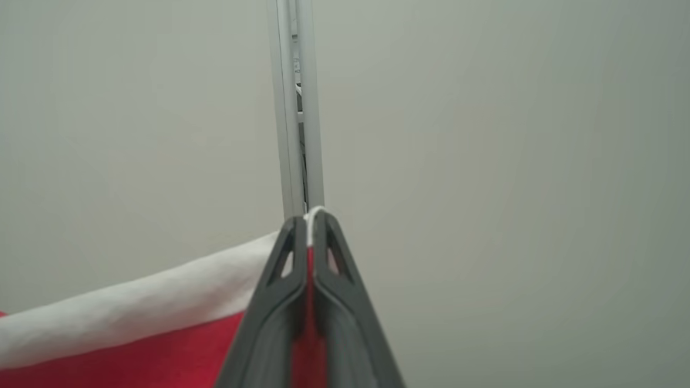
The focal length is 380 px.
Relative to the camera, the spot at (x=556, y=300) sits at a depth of 59 centimeters.
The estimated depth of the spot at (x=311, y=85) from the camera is 64 centimeters.
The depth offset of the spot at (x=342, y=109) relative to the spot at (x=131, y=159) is -10 centimeters.
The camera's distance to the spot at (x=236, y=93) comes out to 67 centimeters.
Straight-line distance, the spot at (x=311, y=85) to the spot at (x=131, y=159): 41 centimeters.
